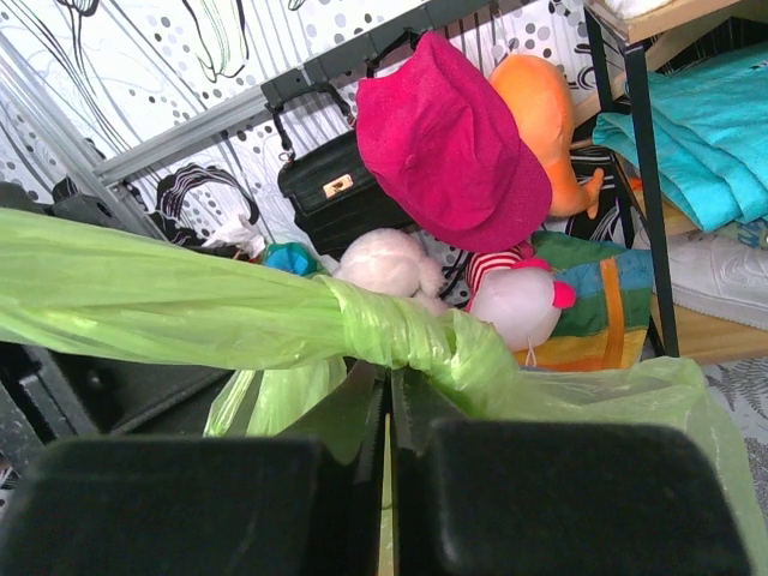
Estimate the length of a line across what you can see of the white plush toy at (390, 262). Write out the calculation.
True size ~ 13.8 cm
Opposite edges: (349, 247), (443, 282)
Apparent size = sqrt((443 - 349)**2 + (282 - 247)**2) = 100 px
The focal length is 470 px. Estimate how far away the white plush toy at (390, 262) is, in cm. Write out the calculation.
Distance = focal length * true size / apparent size = 470 * 13.8 / 100 = 64.9 cm
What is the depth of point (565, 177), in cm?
54.2
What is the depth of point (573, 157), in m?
0.59
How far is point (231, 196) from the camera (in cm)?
75.3
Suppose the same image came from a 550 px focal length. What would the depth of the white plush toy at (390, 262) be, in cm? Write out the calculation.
Distance = focal length * true size / apparent size = 550 * 13.8 / 100 = 75.9 cm
